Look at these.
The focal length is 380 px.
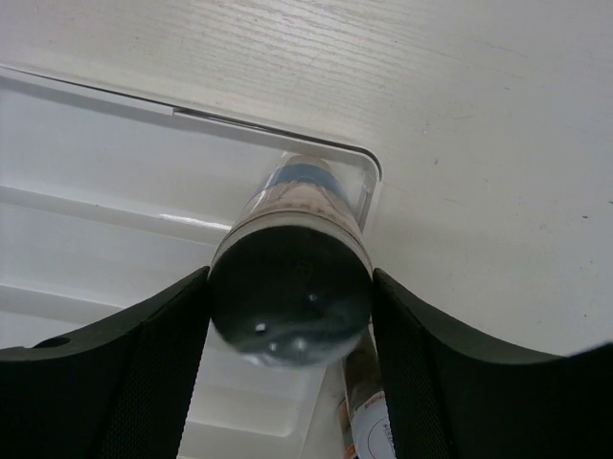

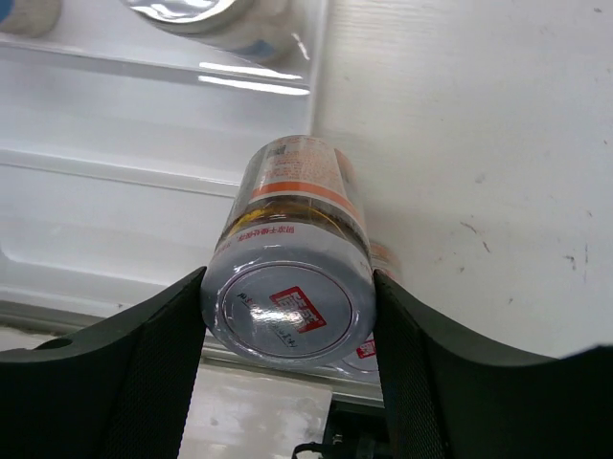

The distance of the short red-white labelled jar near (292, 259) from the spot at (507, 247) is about 24 centimetres.
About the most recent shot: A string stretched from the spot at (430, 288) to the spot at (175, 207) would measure 22 centimetres.
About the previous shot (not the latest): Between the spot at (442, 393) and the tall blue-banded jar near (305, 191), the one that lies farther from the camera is the tall blue-banded jar near (305, 191).
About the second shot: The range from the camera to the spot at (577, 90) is 26 centimetres.
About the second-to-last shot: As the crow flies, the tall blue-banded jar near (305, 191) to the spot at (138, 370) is 10 centimetres.
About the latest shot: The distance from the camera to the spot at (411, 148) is 28 centimetres.
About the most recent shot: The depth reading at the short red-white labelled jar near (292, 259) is 12 centimetres.
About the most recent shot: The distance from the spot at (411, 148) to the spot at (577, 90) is 12 centimetres.
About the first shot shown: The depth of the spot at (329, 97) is 26 centimetres.
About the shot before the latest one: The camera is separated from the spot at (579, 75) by 26 centimetres.
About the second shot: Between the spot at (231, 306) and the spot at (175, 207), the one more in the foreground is the spot at (231, 306).
